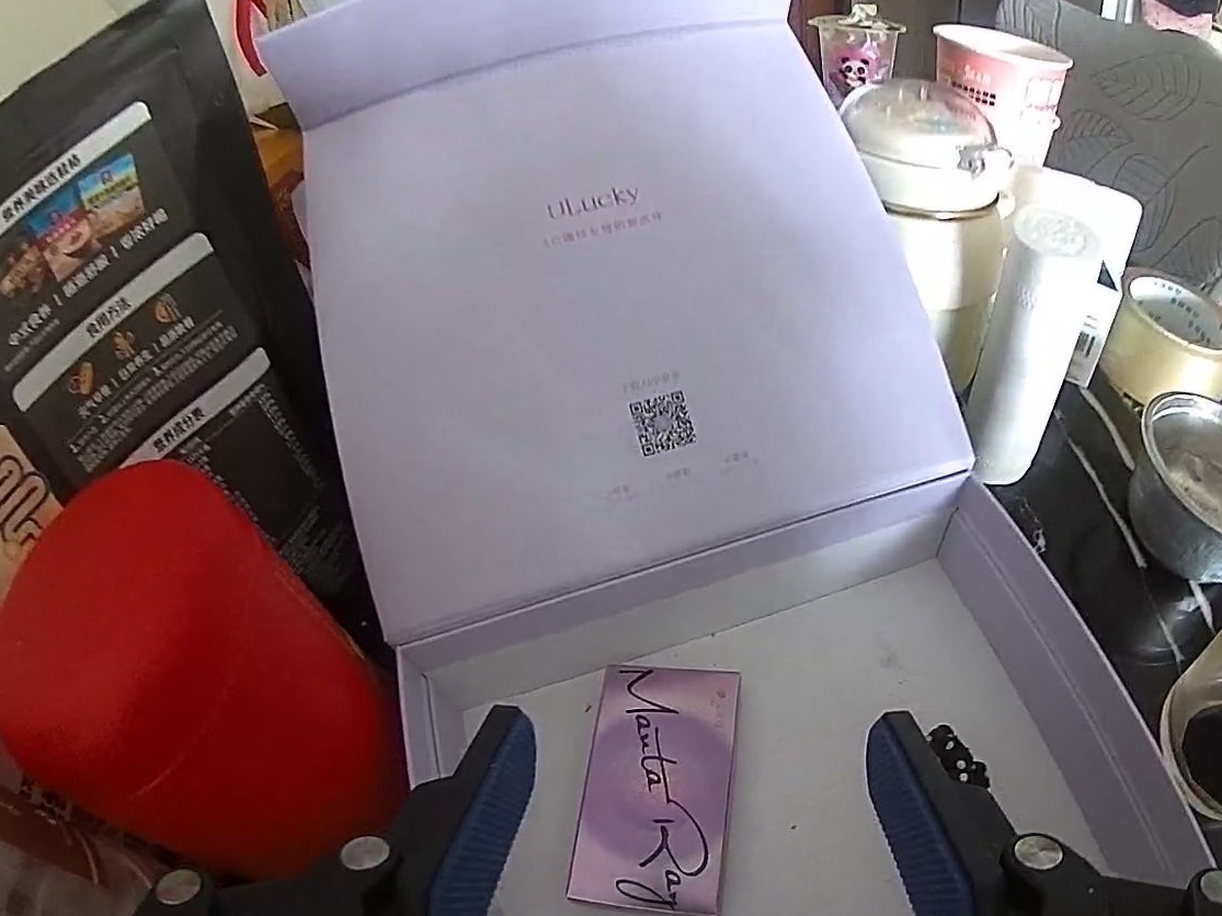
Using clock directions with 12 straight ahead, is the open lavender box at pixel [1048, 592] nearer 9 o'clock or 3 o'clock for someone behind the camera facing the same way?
3 o'clock

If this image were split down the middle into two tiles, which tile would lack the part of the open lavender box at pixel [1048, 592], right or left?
left

